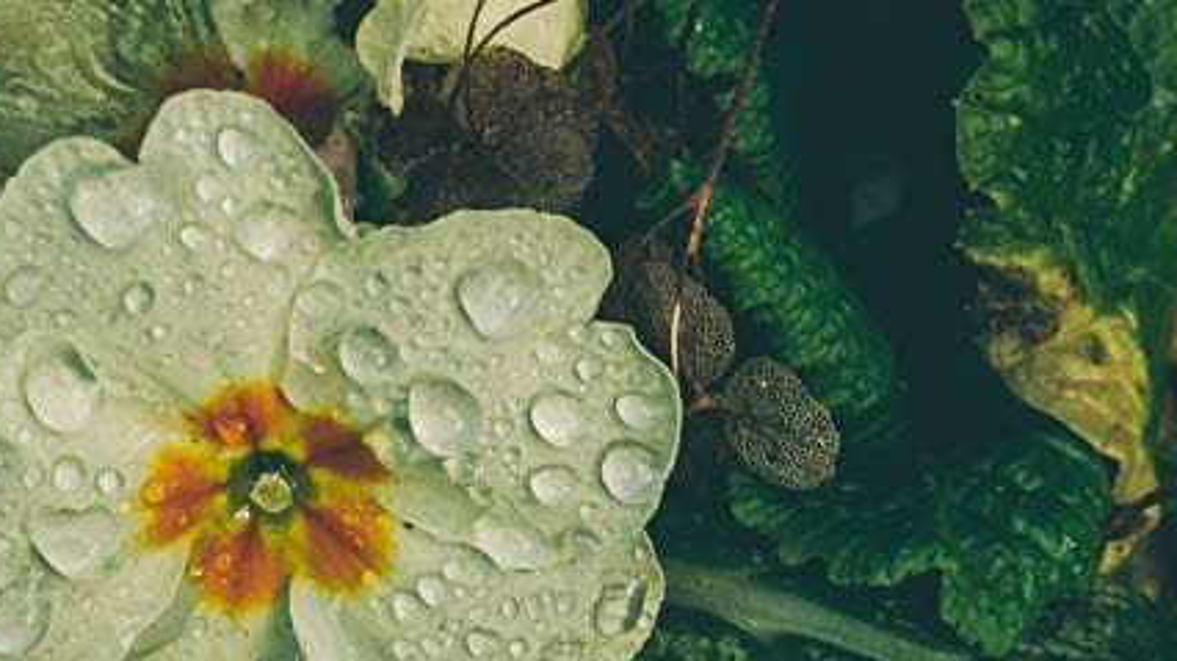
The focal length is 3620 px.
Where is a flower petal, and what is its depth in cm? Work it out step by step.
Position in the image: (490, 383)
Edges: (332, 253), (650, 513)
Apparent size = √((650 − 332)² + (513 − 253)²) = 411 px
Actual size ≈ 1.7 cm
Distance from the camera = focal length × actual size ÷ apparent size = 3620 × 1.7 ÷ 411 = 15.0 cm
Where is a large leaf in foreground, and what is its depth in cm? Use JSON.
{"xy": [1117, 76], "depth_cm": 17.1}
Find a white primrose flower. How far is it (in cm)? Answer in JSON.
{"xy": [263, 463], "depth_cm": 15.7}
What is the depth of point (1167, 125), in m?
0.175
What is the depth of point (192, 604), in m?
0.156
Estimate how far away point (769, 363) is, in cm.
16.4
